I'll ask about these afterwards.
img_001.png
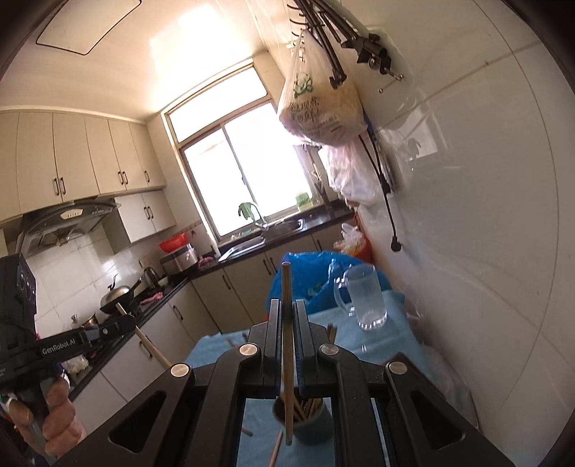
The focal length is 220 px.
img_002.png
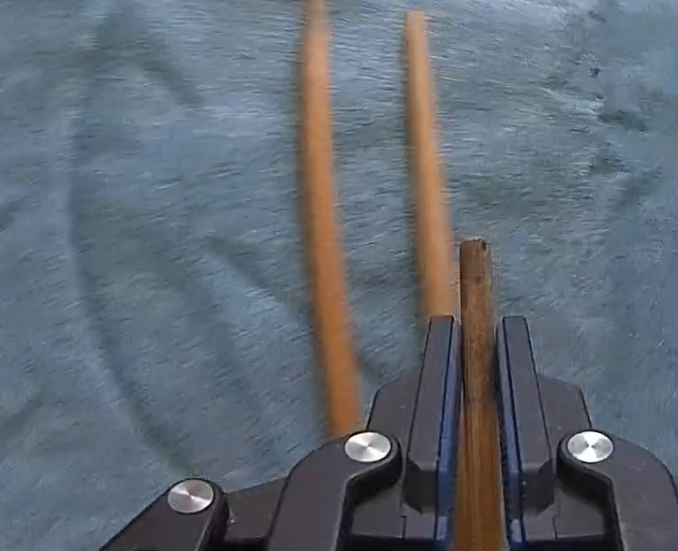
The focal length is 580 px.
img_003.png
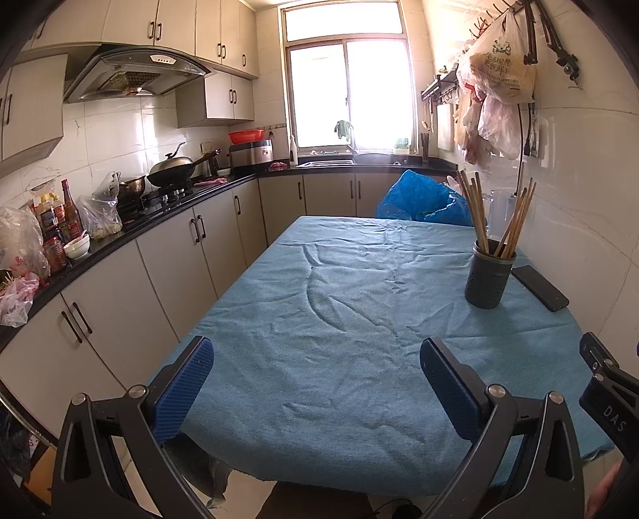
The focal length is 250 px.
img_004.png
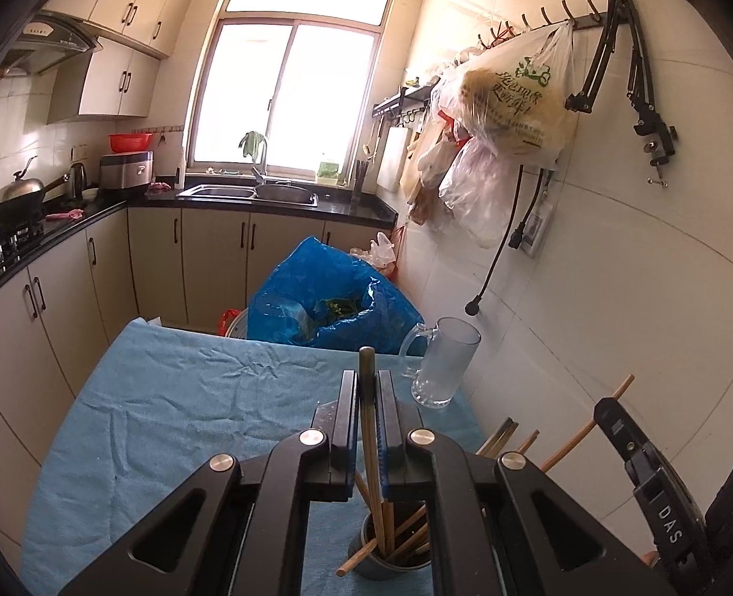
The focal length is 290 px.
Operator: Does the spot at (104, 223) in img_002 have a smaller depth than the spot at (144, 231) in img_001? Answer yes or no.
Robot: yes
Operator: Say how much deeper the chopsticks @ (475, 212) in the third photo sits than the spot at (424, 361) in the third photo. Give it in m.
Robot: 0.24 m
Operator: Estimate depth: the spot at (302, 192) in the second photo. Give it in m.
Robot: 0.15 m
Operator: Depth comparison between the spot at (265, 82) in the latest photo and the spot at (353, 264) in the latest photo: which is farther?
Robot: the spot at (265, 82) in the latest photo
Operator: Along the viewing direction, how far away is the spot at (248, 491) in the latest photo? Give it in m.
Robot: 0.06 m
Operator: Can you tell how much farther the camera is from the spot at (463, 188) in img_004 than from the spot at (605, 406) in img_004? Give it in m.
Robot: 0.48 m
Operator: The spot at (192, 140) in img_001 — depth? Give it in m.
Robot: 2.05 m
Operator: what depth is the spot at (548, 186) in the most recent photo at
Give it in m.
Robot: 0.49 m
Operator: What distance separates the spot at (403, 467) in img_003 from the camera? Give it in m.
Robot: 0.16 m
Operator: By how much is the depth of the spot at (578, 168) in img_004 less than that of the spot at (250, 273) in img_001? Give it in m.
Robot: 1.29 m
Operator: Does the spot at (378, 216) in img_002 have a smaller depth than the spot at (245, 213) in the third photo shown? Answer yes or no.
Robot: yes
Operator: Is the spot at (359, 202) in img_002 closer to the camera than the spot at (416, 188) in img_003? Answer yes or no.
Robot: yes
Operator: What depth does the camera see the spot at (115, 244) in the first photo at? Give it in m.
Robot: 1.55 m
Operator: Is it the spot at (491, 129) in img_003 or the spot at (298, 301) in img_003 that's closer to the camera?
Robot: the spot at (298, 301) in img_003
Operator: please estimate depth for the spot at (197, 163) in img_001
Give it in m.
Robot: 2.14 m
